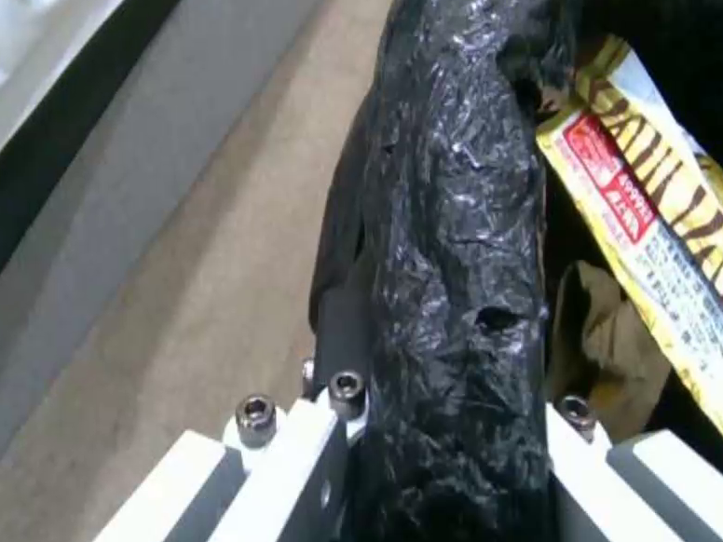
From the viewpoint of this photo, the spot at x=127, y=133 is 48.9 centimetres away.
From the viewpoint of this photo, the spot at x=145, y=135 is 51.4 centimetres away.
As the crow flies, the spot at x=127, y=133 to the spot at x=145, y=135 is 2.7 centimetres.
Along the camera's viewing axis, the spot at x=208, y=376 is 51.1 centimetres out.
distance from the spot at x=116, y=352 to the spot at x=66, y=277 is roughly 8.7 centimetres
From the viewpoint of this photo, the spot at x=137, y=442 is 48.3 centimetres away.
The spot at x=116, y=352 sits 52.7 centimetres from the camera.
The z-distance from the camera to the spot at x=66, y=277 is 48.0 centimetres.
